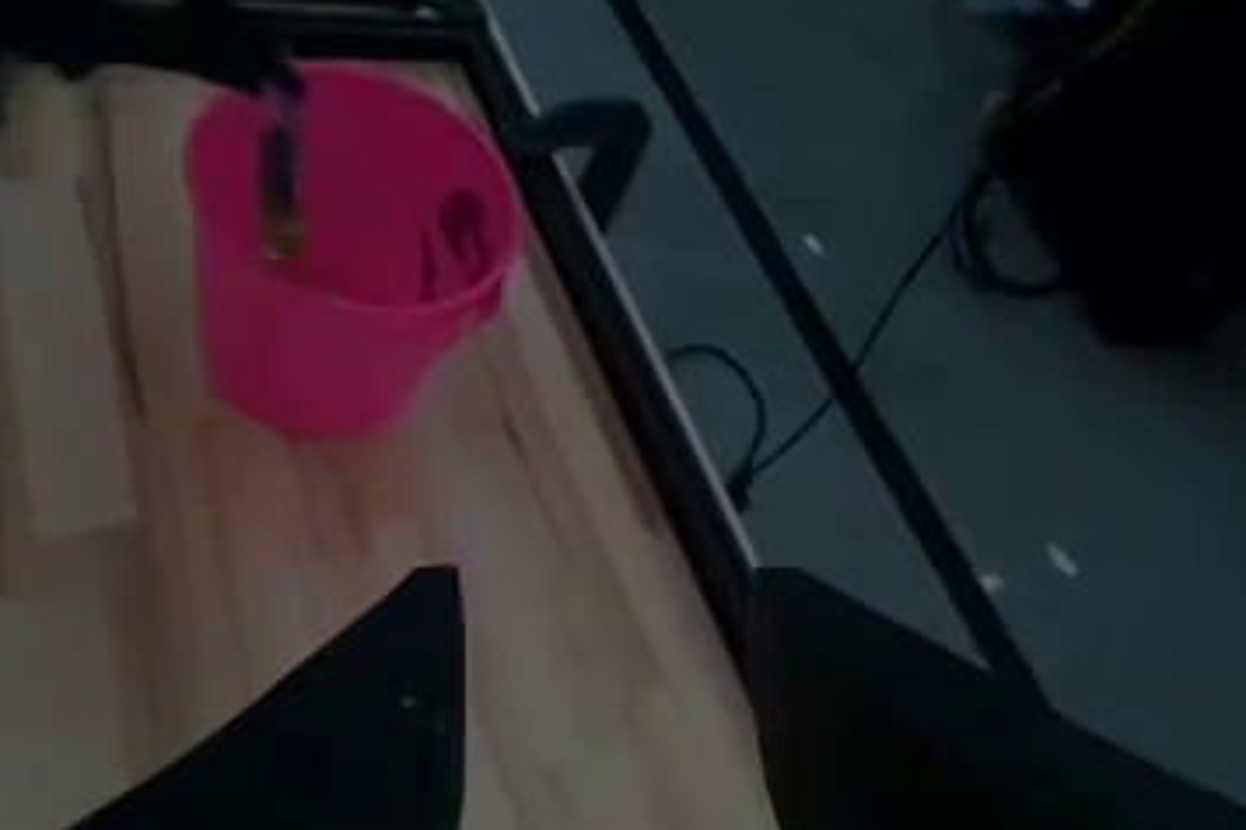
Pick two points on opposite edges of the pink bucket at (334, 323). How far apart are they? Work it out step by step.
Actual span ≈ 16.7 cm
Opposite edges: (343, 69), (372, 432)
Span in pixels = √((372 - 343)² + (432 - 69)²) = 364 px
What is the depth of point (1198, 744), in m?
1.724
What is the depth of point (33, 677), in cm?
43.4
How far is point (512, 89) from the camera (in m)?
0.707
